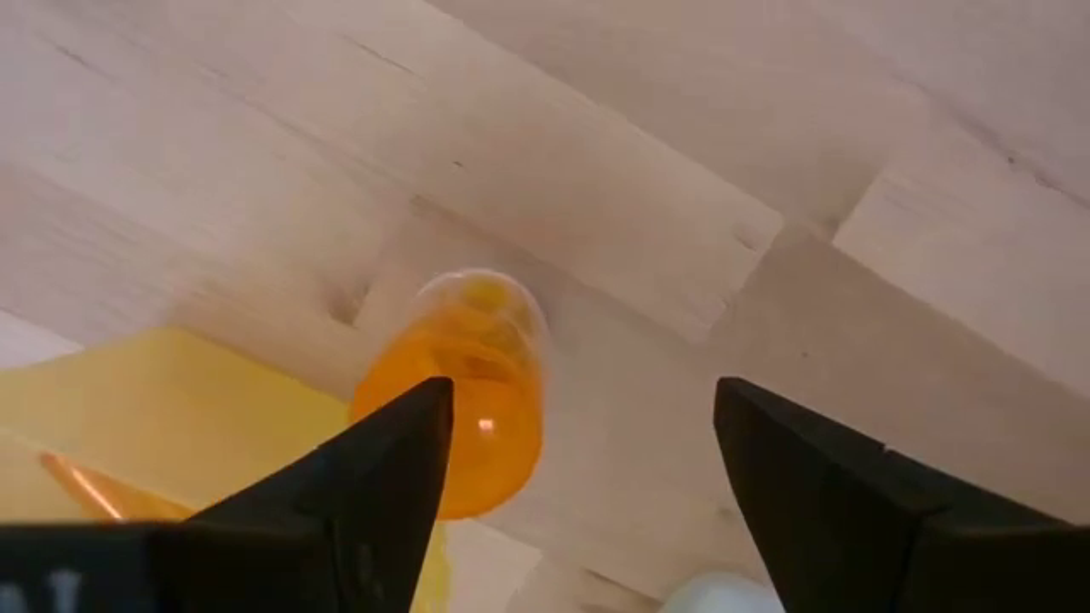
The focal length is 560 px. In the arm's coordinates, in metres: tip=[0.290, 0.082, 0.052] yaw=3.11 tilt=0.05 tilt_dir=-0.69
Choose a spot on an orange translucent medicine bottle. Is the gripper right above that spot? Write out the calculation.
Orange translucent medicine bottle: pixel (464, 383)
Spot straight below the gripper: (586, 299)
Gap right in the picture ≈ -0.025 m
Gap up in the picture ≈ 0.007 m (measured parallel to the ground, though from here the point appears below the landing spot)
Picture right, in the arm's axes = (cos(yaw), sin(yaw)) = (cos(3.11), sin(3.11)) = (-1.000, 0.032)
Picture up, in the arm's axes = (-sin(yaw), cos(yaw)) = (-0.032, -1.000)
Move = gap right × picture right + gap up × picture up = -0.025 × (-1.000, 0.032) + 0.007 × (-0.032, -1.000) = (0.025, -0.008) m
New position = tip + move = (0.290, 0.082) + (0.025, -0.008) = (0.315, 0.074) m
Length of the move = √(0.025² + (-0.008)²) = 0.026 m
Lined up (within 0.02 m)? 0.026 ≥ 0.02, so no
